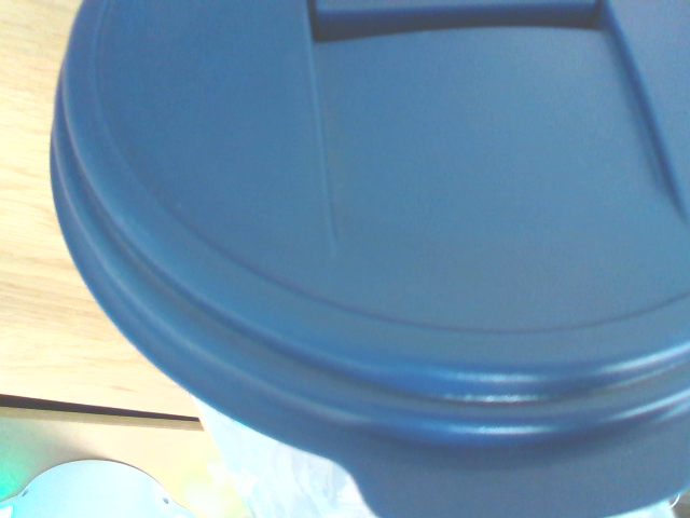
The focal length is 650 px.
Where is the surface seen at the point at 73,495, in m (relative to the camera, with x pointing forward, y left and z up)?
(0.568, 0.235, -0.209)

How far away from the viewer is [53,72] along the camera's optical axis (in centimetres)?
33.1

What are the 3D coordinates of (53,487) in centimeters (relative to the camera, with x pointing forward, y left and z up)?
(57.5, 25.5, -20.4)

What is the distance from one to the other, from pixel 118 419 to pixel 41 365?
218mm

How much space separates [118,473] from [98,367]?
22.6cm

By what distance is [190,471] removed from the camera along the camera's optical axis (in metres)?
0.614

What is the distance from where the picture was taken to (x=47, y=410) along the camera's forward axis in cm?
57.6

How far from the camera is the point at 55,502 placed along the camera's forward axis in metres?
0.565

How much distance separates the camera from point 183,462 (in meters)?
0.609

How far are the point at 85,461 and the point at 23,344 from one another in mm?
243

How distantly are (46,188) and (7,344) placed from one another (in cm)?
10.3

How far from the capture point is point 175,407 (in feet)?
1.419

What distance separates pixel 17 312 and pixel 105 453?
0.846 feet

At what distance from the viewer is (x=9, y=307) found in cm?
38.0

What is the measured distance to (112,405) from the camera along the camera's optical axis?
425 mm

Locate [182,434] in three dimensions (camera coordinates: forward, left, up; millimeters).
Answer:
(602, 150, -166)

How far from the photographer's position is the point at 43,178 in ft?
1.159
